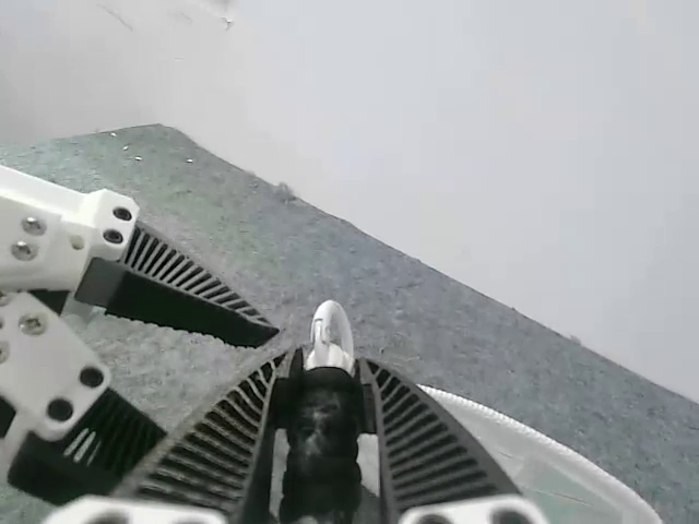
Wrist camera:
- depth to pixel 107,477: 12 centimeters.
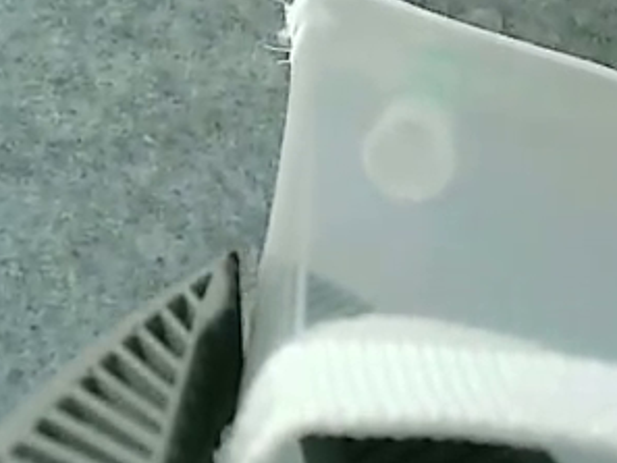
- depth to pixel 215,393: 11 centimeters.
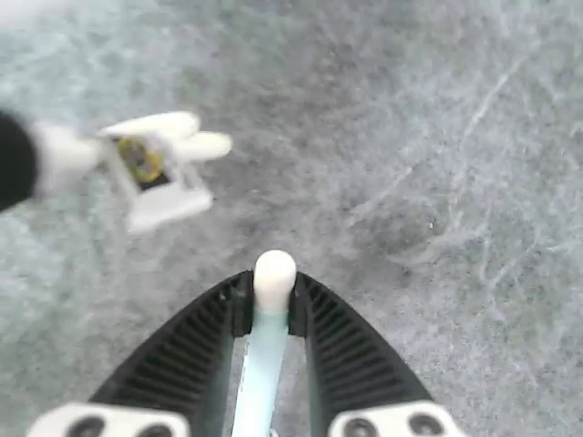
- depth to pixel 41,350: 19 centimeters.
